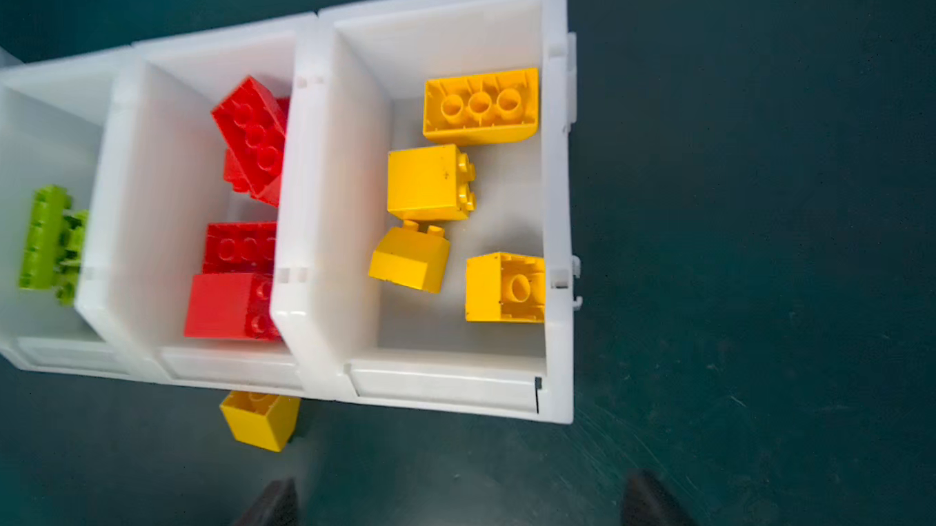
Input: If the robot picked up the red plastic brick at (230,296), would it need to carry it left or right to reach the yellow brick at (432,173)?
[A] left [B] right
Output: [B]
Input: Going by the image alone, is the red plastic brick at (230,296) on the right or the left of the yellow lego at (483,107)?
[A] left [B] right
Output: [A]
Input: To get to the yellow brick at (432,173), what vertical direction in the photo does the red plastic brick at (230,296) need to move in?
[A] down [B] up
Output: [B]
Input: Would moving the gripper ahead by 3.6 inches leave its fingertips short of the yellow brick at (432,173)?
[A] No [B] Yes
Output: [B]
